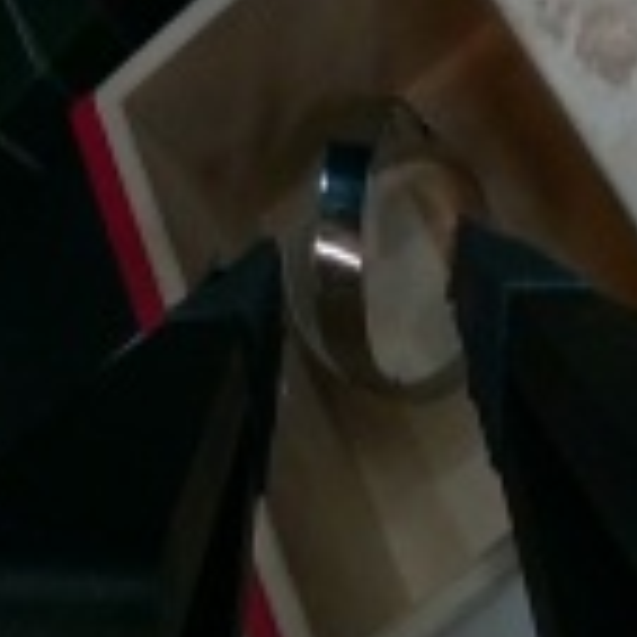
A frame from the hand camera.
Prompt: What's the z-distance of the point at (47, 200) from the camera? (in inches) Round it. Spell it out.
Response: thirteen inches

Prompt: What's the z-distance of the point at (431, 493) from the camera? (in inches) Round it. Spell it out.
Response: eleven inches

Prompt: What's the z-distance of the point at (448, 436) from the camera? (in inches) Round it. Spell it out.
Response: eleven inches

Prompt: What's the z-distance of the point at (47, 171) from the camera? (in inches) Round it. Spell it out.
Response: thirteen inches

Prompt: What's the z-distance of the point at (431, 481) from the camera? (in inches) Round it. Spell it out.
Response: eleven inches

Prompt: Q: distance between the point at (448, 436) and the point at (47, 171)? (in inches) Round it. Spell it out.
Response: seven inches

